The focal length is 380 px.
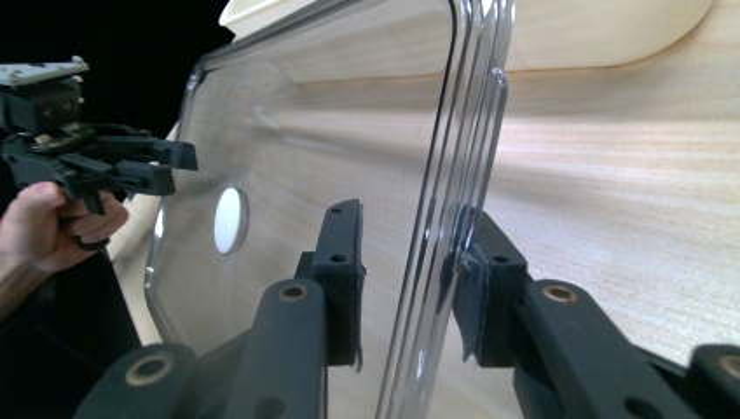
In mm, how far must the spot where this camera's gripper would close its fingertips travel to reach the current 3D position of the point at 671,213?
82

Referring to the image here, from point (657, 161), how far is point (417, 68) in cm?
12.8

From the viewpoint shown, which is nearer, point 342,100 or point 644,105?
point 644,105

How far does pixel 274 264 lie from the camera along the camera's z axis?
0.235 meters

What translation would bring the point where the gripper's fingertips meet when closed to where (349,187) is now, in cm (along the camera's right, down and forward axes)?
(-2.0, -1.9, 10.9)

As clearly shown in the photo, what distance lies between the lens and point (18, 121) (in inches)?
11.23

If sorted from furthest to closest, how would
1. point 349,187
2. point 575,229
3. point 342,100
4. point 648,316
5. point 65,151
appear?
point 65,151, point 342,100, point 349,187, point 575,229, point 648,316

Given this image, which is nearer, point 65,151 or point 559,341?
point 559,341

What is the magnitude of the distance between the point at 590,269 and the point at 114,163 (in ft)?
1.182

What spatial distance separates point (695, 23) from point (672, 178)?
5.9 centimetres

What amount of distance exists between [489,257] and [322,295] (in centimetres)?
3.3

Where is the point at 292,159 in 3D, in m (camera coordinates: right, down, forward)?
(-0.056, -0.036, 0.274)

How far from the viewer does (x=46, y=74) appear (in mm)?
301

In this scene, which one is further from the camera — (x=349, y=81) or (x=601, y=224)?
(x=349, y=81)

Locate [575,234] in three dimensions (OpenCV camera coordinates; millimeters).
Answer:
(69, 9, 127)

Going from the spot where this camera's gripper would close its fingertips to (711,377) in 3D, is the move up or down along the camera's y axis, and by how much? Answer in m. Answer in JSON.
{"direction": "down", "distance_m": 0.017}

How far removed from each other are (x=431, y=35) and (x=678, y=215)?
0.403 feet

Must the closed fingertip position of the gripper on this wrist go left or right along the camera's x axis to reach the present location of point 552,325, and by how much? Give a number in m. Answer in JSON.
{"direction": "right", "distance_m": 0.021}

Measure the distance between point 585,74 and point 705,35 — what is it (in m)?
0.037

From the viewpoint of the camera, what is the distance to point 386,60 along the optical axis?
0.715 ft

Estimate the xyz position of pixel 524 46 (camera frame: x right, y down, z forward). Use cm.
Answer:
(6.4, -6.7, 15.6)

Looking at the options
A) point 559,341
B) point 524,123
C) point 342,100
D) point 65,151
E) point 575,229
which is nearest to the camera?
point 559,341

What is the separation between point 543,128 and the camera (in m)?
0.154

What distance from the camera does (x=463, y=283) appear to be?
8.3 cm

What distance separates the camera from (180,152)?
1.045 ft

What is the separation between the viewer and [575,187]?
0.135 m

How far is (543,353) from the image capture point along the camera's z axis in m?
0.061
